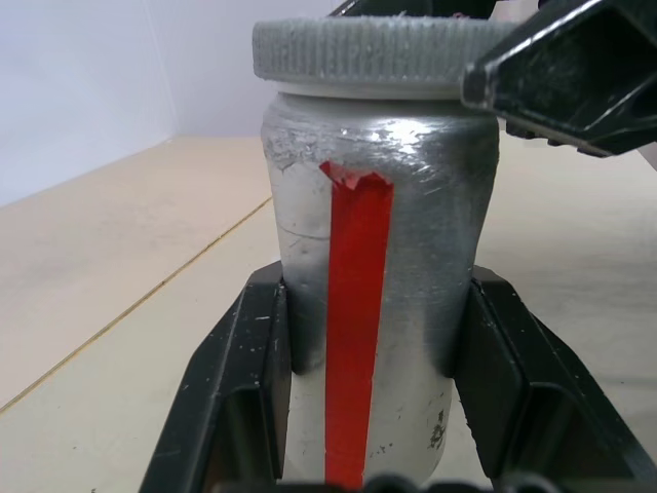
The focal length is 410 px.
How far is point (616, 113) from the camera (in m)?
0.06
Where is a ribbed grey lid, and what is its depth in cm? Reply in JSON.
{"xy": [418, 55], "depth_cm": 5.5}
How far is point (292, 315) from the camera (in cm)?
8.0
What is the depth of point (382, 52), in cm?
5.5
